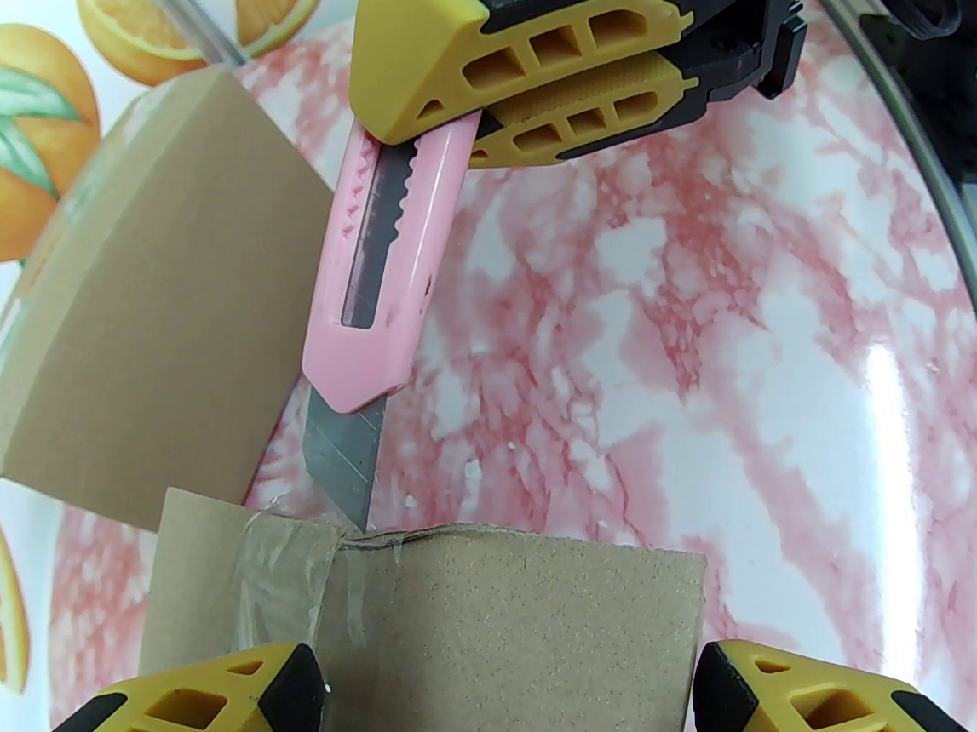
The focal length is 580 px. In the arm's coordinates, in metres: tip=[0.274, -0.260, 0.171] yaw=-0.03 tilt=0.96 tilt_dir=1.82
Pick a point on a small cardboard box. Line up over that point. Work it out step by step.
Small cardboard box: at (520, 626)
Spot straight below the gripper: (475, 656)
Gap right in the image ≈ 0.009 m
Gap up in the image ≈ 0.005 m
Image right, in the arm's axes = (cos(yaw), sin(yaw)) = (cos(-0.03), sin(-0.03)) = (1.000, -0.030)
Image up, in the arm's axes = (-sin(yaw), cos(yaw)) = (0.030, 1.000)
Move = gap right · image right + gap up · image up = 0.009 · (1.000, -0.030) + 0.005 · (0.030, 1.000) = (0.009, 0.005) m
Goal = tip + move = (0.274, -0.260) + (0.009, 0.005) = (0.283, -0.255) m
Length of the move = √(0.009² + 0.005²) = 0.010 m
Already lined up (within 0.02 m)? 0.010 < 0.02, so yes
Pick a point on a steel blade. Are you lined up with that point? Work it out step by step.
Steel blade: at (341, 465)
Spot straight below the gripper: (475, 656)
Gap right in the image ≈ -0.026 m
Gap up in the image ≈ 0.036 m
Image right, in the arm's axes = (cos(yaw), sin(yaw)) = (cos(-0.03), sin(-0.03)) = (1.000, -0.030)
Image up, in the arm's axes = (-sin(yaw), cos(yaw)) = (0.030, 1.000)
Move = gap right · image right + gap up · image up = -0.026 · (1.000, -0.030) + 0.036 · (0.030, 1.000) = (-0.025, 0.037) m
Goal = tip + move = (0.274, -0.260) + (-0.025, 0.037) = (0.249, -0.223) m
Length of the move = √((-0.025)² + 0.037²) = 0.045 m
Lined up (within 0.02 m)? 0.045 ≥ 0.02, so no
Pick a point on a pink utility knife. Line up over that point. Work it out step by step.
Pink utility knife: at (379, 277)
Spot straight below the gripper: (475, 656)
Gap right in the image ≈ -0.012 m
Gap up in the image ≈ 0.069 m
Image right, in the arm's axes = (cos(yaw), sin(yaw)) = (cos(-0.03), sin(-0.03)) = (1.000, -0.030)
Image up, in the arm's axes = (-sin(yaw), cos(yaw)) = (0.030, 1.000)
Move = gap right · image right + gap up · image up = -0.012 · (1.000, -0.030) + 0.069 · (0.030, 1.000) = (-0.010, 0.069) m
Goal = tip + move = (0.274, -0.260) + (-0.010, 0.069) = (0.264, -0.191) m
Length of the move = √((-0.010)² + 0.069²) = 0.070 m
Already lined up (within 0.02 m)? 0.070 ≥ 0.02, so no
